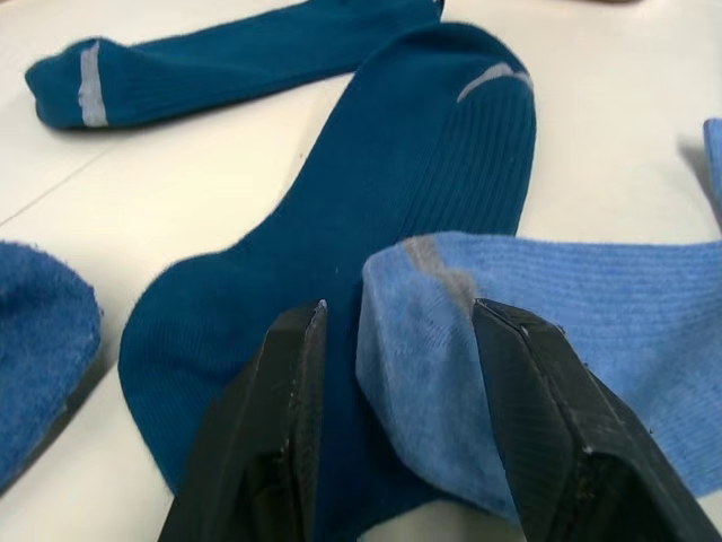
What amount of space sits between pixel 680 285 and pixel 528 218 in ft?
0.156

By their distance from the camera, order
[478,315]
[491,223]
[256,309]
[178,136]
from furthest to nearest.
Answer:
[178,136] > [491,223] > [256,309] > [478,315]

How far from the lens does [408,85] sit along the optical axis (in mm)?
186

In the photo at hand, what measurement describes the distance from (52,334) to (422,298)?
0.297 feet

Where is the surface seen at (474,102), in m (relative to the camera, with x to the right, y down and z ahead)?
(0.047, -0.068, 0.180)

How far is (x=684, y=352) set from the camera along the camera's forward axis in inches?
4.50

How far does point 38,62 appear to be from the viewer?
0.193m

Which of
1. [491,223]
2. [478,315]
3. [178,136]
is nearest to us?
[478,315]

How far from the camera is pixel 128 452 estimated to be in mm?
103

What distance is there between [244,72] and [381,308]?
0.494ft

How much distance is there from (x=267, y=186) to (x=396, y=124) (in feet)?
0.183

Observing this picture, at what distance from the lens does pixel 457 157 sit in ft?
0.535

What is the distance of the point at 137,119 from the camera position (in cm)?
18.5

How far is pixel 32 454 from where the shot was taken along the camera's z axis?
0.340ft

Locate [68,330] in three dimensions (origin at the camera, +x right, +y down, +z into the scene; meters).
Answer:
(-0.071, 0.015, 0.109)

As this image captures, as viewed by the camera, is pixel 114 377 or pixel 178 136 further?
pixel 178 136

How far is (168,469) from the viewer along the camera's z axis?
97 mm

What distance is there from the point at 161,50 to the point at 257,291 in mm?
163

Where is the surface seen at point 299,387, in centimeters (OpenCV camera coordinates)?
(-0.9, 1.7, 6.6)

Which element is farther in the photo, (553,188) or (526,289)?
(553,188)

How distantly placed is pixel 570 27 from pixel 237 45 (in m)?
0.180

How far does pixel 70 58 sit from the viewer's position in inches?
7.45

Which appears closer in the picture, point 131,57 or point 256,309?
point 256,309
